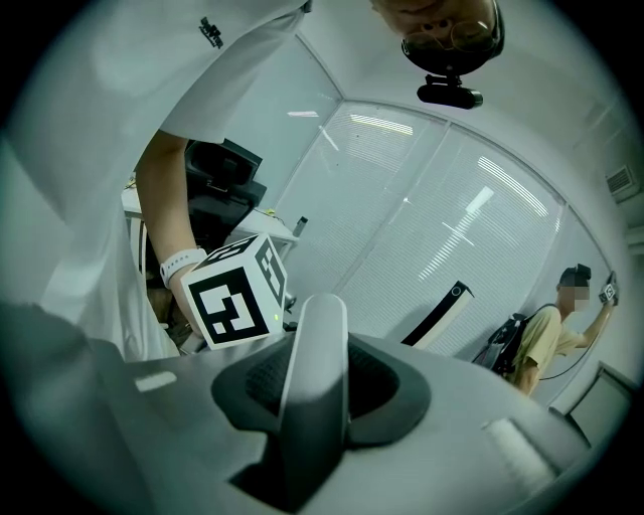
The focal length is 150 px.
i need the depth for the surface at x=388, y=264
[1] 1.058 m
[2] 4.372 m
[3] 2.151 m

1

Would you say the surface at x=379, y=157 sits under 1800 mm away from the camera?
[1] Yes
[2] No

1

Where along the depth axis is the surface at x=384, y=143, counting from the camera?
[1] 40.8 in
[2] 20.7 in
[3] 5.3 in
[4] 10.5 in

1

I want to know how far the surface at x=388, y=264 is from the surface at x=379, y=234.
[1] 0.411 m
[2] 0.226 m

2

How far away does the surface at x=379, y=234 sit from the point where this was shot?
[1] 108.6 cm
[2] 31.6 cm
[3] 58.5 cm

1

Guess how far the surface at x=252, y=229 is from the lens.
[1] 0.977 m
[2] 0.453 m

1

